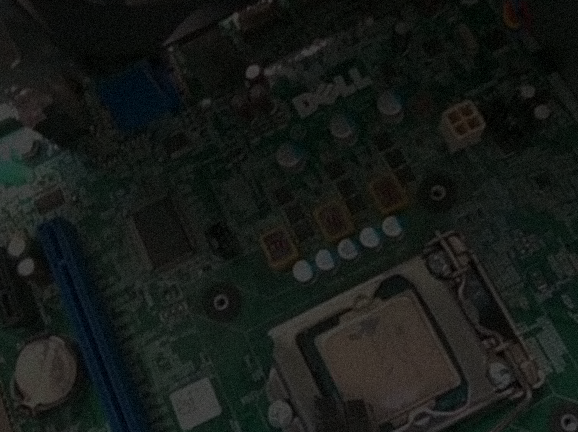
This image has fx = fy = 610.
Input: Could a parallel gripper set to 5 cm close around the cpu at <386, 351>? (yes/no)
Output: yes
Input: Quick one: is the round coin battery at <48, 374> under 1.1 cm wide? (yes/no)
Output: no
